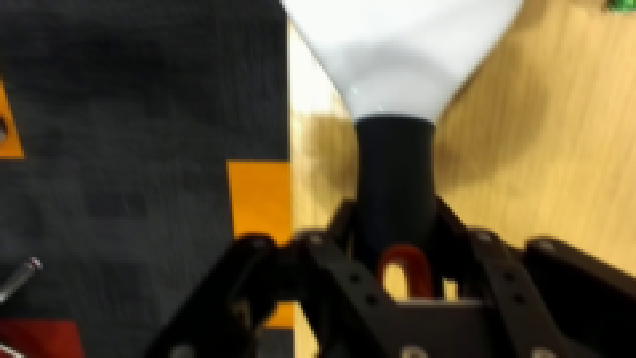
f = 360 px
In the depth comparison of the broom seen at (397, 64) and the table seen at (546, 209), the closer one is the broom.
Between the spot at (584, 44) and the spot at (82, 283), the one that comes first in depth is the spot at (584, 44).
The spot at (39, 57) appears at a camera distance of 1004mm.
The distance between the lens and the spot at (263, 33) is 947mm.
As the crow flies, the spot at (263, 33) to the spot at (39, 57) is 628mm.
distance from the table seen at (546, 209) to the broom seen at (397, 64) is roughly 198mm
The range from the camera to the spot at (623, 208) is 279mm.
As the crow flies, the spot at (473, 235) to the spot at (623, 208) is 236mm.
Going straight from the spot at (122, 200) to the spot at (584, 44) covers 1215mm.
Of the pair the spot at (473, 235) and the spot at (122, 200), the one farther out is the spot at (122, 200).
